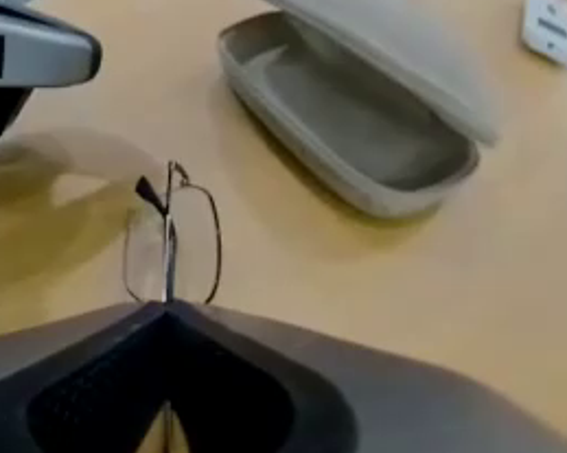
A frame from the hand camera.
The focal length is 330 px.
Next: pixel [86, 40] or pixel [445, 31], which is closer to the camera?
pixel [86, 40]

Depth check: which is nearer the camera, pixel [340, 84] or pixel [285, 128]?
pixel [285, 128]

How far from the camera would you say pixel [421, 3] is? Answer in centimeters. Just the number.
27.9

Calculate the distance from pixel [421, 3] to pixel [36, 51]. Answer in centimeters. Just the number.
33.5

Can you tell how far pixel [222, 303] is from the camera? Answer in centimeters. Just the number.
14.0

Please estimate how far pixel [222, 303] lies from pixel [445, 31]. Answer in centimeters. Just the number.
27.8

